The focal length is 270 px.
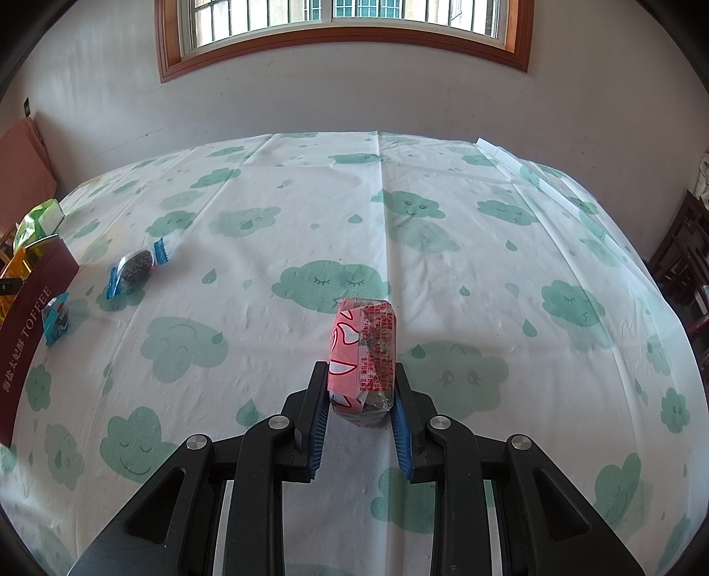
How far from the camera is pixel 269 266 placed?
18.1 centimetres

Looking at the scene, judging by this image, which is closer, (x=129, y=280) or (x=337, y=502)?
(x=337, y=502)

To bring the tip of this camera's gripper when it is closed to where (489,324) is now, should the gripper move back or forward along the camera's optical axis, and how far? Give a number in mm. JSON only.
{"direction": "forward", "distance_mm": 22}

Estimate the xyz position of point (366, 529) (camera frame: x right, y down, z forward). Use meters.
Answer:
(0.005, 0.095, 0.084)

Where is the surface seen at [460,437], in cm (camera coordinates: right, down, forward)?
(3.1, 4.0, 6.9)

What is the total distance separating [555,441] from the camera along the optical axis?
10.1 centimetres

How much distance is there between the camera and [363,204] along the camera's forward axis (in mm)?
233

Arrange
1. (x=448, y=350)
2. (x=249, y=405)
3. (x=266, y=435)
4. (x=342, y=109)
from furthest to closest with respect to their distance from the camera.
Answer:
1. (x=342, y=109)
2. (x=448, y=350)
3. (x=249, y=405)
4. (x=266, y=435)

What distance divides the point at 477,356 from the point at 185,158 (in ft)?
1.685

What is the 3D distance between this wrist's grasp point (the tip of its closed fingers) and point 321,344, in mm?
27

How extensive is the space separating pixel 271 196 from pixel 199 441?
23.4 cm

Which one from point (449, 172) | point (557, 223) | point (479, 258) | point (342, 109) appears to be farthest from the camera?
point (342, 109)

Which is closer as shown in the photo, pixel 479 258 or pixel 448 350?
pixel 448 350

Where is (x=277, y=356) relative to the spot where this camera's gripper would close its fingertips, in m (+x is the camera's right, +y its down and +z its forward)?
(-0.042, -0.007, 0.008)

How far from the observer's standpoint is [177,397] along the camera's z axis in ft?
0.387

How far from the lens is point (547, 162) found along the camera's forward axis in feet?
2.881

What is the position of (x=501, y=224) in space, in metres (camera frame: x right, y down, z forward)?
(0.136, -0.071, 0.223)

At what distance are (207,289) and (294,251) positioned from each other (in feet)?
0.223

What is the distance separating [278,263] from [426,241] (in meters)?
0.111

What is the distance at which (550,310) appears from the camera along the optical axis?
0.520 feet

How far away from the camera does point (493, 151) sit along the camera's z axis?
350 mm

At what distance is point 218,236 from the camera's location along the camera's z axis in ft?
0.675

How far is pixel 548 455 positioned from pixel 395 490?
0.083 metres

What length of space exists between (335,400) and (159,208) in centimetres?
31.1

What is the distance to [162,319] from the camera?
0.493ft

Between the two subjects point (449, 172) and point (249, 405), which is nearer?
point (249, 405)

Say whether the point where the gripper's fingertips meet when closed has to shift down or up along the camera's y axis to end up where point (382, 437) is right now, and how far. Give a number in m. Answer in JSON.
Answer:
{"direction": "down", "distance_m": 0.025}
